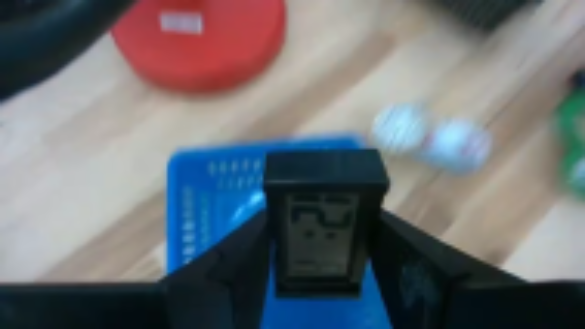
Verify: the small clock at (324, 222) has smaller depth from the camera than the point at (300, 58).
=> yes
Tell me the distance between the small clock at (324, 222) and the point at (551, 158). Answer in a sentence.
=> The small clock at (324, 222) and the point at (551, 158) are 0.250 m apart.
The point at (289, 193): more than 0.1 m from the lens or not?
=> no
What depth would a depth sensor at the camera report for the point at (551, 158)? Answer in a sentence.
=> By my estimate, the point at (551, 158) is 0.239 m from the camera.
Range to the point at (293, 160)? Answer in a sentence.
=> The picture puts the point at (293, 160) at a depth of 0.088 m.
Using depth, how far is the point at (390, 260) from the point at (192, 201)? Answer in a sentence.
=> In the real scene, the point at (390, 260) and the point at (192, 201) are separated by 0.130 m, point to point.
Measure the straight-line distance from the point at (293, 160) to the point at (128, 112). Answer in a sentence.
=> The distance separating the point at (293, 160) and the point at (128, 112) is roughly 0.206 m.
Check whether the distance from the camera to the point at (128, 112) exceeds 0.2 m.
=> yes
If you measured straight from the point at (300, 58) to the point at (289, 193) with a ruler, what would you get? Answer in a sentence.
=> The 3D distance between the point at (300, 58) and the point at (289, 193) comes to 0.202 m.
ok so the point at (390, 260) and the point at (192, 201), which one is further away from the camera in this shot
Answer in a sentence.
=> In terms of distance to the camera, between the point at (390, 260) and the point at (192, 201) the larger belongs to the point at (192, 201).
